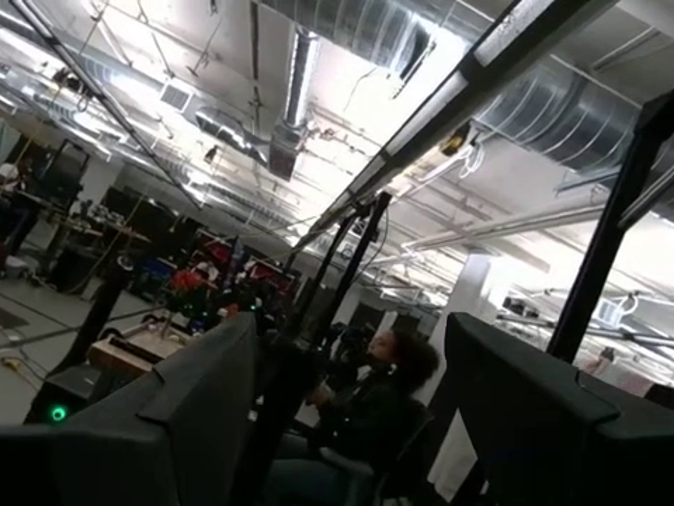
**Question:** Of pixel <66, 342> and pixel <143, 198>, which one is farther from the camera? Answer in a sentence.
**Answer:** Pixel <143, 198> is farther.

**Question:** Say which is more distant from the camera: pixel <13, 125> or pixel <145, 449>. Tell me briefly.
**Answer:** Pixel <13, 125>, by depth.

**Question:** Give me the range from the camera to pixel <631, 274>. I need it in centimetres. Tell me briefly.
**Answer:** 413 cm or so.

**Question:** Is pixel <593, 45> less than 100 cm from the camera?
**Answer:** nope

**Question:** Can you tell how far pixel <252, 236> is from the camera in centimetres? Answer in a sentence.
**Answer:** It's 548 cm away.

